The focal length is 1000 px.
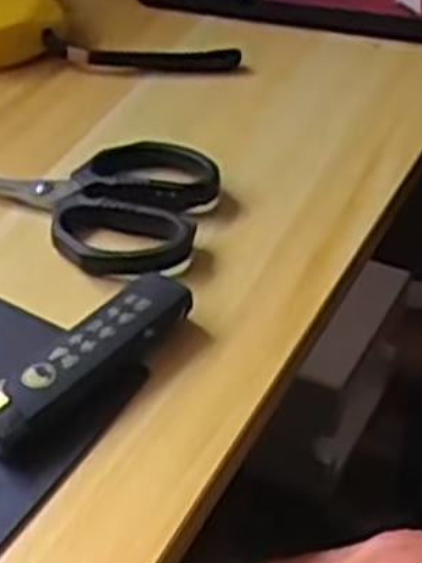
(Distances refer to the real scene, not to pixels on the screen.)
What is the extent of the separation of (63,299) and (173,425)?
0.198 ft

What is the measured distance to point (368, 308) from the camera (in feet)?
3.891

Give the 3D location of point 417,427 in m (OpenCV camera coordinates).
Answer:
(0.267, 0.192, 1.327)

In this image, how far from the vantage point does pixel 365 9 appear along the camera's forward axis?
1.445 ft

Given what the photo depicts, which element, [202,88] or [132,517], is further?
[202,88]

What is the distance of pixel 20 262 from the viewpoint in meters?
0.334

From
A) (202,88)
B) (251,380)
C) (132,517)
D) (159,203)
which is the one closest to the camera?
(132,517)

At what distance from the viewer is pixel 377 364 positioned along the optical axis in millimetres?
1321

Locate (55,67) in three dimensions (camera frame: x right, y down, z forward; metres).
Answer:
(-0.065, -0.089, 0.422)

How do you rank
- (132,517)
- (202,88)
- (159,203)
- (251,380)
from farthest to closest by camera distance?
(202,88) > (159,203) > (251,380) > (132,517)

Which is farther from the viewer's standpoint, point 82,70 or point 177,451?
point 82,70

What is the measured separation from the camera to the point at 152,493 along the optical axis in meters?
0.271

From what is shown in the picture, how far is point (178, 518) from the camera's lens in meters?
0.264

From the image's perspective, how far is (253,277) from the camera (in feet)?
1.103

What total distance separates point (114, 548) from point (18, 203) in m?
0.148

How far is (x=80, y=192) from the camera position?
1.142 ft

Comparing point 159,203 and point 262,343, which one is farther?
point 159,203

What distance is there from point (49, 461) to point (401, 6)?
0.269m

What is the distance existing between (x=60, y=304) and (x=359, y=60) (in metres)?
0.191

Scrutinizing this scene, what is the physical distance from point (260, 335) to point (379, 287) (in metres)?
0.917

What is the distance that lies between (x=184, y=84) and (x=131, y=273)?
0.121 metres

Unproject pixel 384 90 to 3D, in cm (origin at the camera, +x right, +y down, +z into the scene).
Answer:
(7.0, -7.7, 42.3)

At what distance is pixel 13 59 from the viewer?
1.384ft
